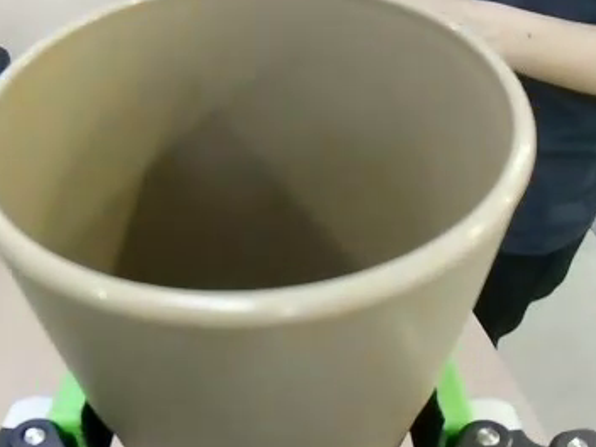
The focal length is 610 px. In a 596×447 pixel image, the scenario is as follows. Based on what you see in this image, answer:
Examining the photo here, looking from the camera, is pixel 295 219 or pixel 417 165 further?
pixel 295 219

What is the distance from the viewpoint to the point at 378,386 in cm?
7.7

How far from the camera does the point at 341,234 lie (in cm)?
13.8

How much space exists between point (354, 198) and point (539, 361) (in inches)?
57.64

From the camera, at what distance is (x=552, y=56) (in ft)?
1.424

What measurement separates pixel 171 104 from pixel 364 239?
0.051 metres

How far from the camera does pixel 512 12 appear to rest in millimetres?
444

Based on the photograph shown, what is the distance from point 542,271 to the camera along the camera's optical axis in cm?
66.4

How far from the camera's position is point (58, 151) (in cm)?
10.0

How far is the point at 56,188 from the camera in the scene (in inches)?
3.98

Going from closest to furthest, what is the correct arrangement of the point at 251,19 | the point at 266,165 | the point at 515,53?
1. the point at 251,19
2. the point at 266,165
3. the point at 515,53

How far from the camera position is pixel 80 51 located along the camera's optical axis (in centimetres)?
9.8

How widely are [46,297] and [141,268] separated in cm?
7.2

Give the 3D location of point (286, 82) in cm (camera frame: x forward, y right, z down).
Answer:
(12.0, -0.2, -2.8)

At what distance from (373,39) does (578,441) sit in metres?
0.082

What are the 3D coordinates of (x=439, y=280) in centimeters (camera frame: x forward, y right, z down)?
(6.4, 1.5, 0.6)

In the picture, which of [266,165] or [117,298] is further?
[266,165]

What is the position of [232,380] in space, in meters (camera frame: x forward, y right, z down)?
(0.067, -0.007, 0.018)

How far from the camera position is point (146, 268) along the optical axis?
136mm

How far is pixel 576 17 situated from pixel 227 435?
0.495 metres

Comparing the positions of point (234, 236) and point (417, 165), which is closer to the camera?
point (417, 165)

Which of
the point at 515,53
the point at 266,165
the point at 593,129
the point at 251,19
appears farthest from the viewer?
the point at 593,129

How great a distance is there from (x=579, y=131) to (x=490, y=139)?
49.3 cm
